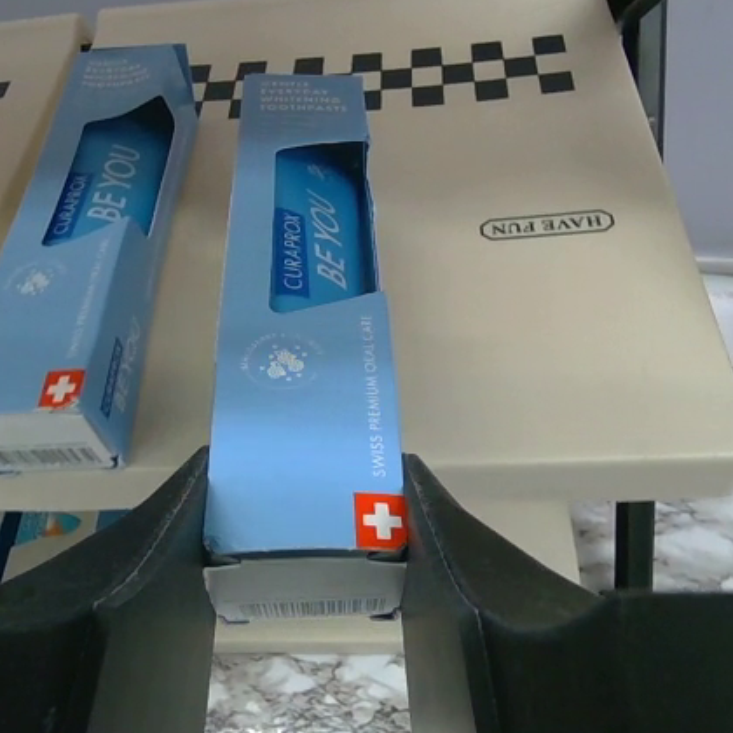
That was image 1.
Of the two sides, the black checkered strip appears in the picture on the right.
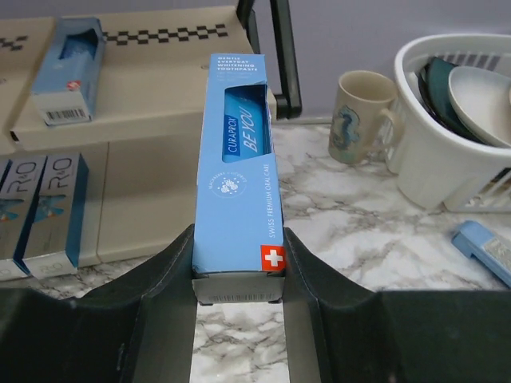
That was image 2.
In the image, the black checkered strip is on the left.
